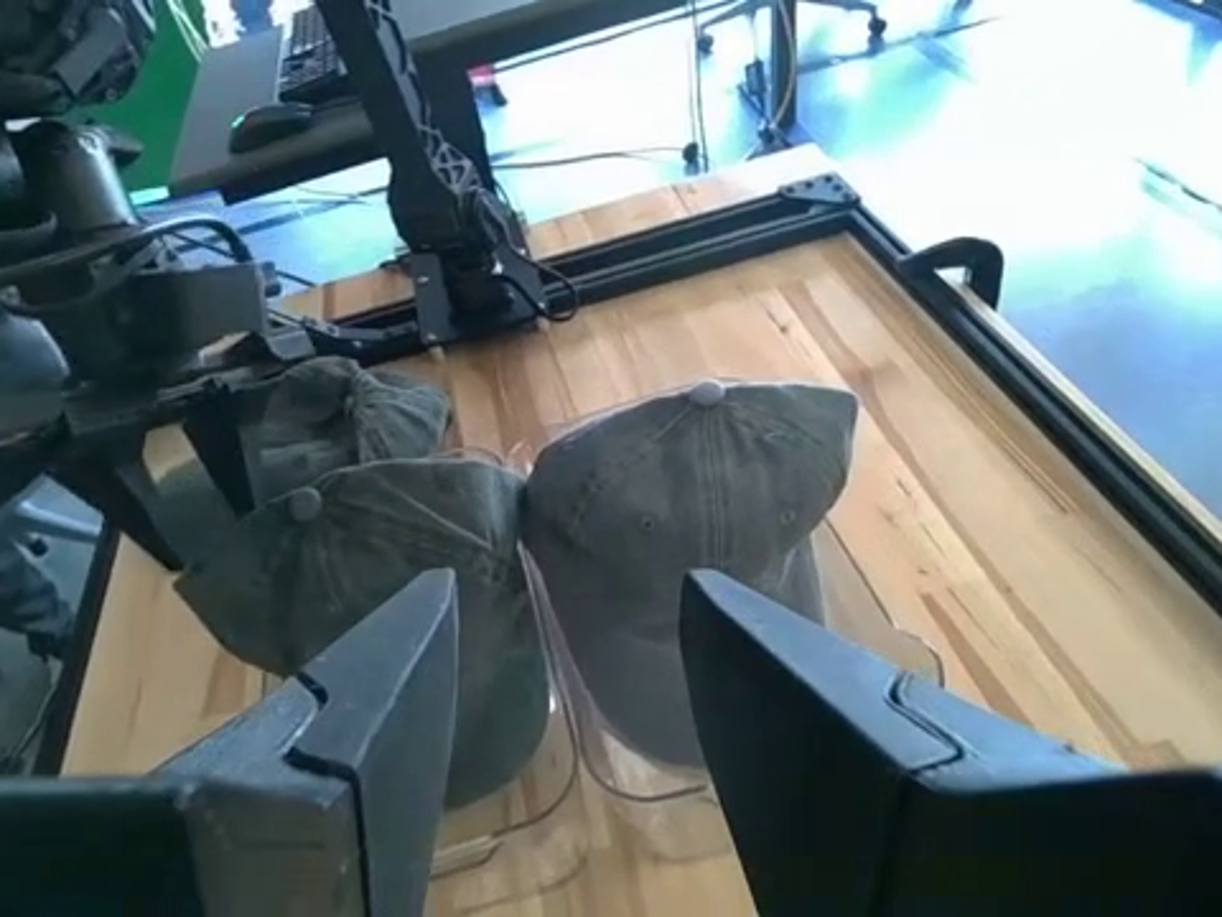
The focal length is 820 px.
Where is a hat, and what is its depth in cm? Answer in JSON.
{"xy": [696, 482], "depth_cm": 40.1}
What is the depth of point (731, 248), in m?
0.819
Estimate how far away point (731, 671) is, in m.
0.087
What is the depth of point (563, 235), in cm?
92.8
